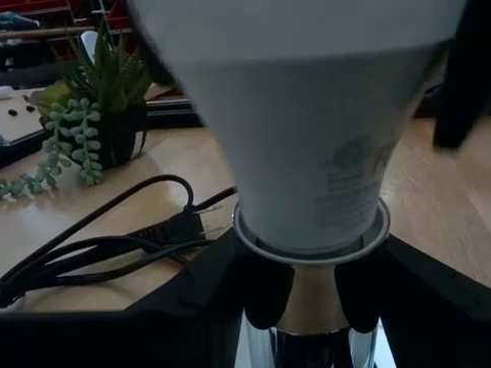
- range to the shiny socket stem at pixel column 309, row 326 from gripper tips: 0.03 m.
